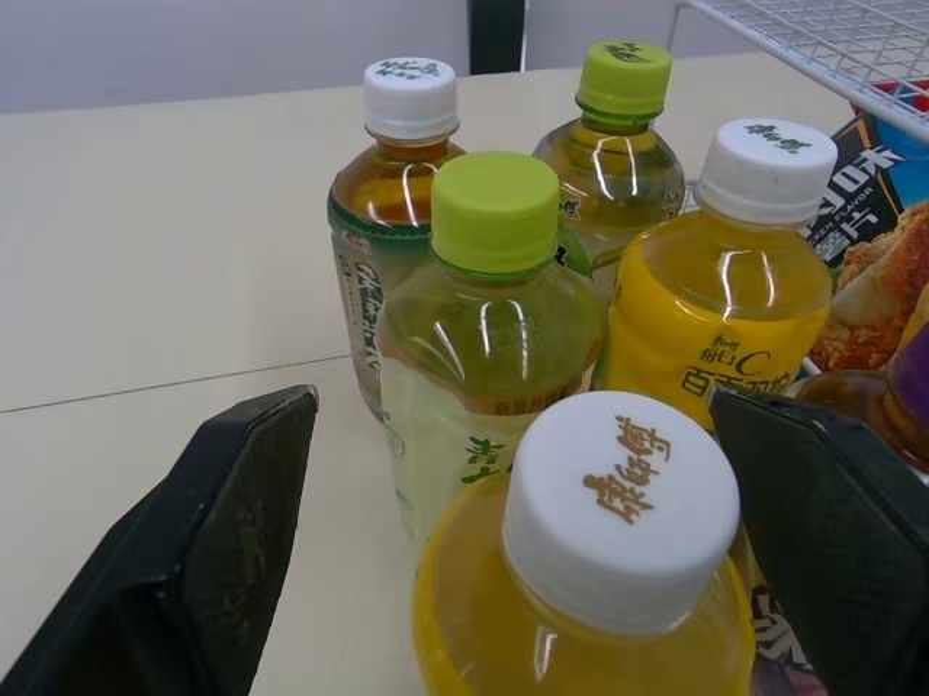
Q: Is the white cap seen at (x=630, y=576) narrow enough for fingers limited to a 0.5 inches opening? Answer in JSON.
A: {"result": false}
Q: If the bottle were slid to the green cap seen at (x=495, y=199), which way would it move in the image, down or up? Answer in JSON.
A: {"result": "up"}
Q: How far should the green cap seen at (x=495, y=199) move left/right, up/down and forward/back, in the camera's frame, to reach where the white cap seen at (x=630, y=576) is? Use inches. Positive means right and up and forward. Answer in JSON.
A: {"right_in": 0.5, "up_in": -2.4, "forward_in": -2.3}
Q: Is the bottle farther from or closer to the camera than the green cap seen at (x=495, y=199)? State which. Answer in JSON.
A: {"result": "closer"}
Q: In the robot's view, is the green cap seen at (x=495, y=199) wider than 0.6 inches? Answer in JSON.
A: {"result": true}
